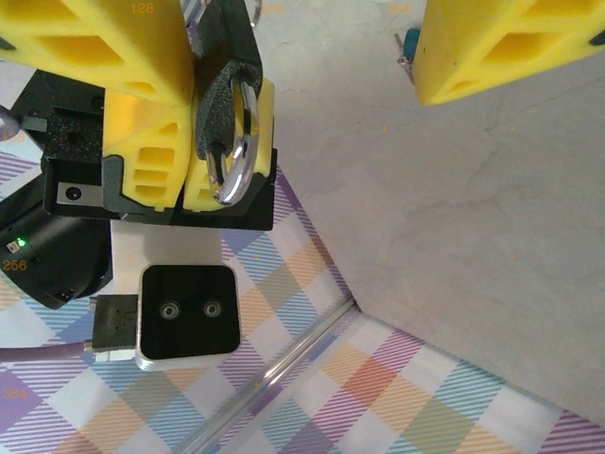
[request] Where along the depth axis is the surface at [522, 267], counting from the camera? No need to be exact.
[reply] 41 cm
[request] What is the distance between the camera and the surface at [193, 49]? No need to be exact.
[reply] 10 cm
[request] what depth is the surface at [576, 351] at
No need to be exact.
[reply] 42 cm
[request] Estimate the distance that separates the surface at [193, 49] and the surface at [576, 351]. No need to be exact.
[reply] 51 cm
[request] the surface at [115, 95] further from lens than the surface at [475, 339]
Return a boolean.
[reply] false
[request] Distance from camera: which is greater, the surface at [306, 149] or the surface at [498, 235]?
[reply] the surface at [306, 149]
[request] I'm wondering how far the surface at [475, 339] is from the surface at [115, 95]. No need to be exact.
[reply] 61 cm
